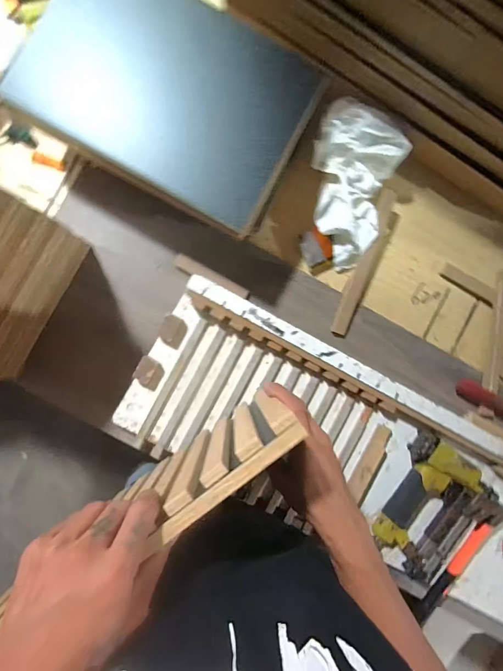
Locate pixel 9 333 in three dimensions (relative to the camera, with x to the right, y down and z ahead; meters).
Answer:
(-0.320, -0.003, 0.459)

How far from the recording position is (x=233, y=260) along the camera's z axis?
1.784 feet

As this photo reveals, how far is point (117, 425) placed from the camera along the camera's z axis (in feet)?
1.709

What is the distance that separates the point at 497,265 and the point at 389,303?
186 millimetres

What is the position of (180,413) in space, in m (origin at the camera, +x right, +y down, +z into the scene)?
(-0.107, 0.118, 0.526)

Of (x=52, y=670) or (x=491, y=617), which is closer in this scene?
(x=52, y=670)

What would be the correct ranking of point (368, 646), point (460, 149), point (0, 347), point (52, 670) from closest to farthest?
1. point (52, 670)
2. point (368, 646)
3. point (0, 347)
4. point (460, 149)

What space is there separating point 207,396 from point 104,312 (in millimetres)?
209

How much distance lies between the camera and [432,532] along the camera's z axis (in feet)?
1.721

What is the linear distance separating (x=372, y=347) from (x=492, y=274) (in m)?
0.230

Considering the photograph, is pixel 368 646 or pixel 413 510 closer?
pixel 368 646

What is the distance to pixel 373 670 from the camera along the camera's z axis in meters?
0.239

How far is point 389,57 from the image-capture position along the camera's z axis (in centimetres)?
46.8

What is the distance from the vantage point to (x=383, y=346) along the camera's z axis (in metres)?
0.558

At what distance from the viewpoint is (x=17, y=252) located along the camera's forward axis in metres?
0.398

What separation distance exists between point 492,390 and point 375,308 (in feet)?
0.739

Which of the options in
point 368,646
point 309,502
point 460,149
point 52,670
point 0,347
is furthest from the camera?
point 460,149

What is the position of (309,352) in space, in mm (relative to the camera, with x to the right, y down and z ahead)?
(85, 25, 507)

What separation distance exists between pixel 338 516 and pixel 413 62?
1.864ft

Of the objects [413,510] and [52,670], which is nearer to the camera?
[52,670]

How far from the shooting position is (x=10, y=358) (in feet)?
1.608

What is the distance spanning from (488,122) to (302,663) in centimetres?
62.2

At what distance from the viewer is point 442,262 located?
55.8 centimetres
